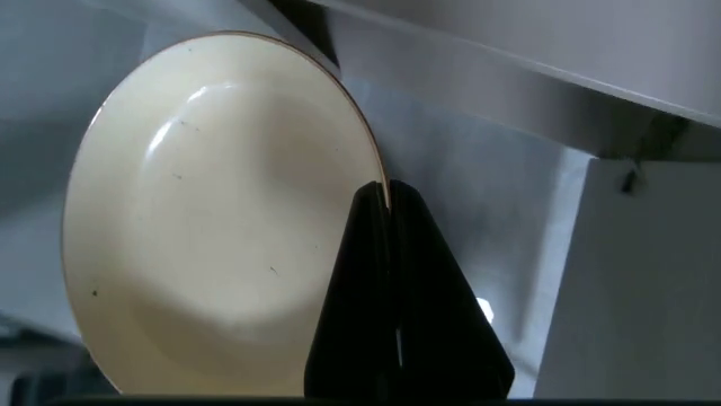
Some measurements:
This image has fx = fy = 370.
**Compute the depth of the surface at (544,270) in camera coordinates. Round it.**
66cm.

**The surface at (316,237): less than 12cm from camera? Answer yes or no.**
No.

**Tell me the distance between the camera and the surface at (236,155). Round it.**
18cm.

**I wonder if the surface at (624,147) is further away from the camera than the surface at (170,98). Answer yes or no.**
Yes.

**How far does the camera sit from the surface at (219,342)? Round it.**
18cm.

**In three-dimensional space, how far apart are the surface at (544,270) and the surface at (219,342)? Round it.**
63cm.

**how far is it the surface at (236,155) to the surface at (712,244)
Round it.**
38cm.

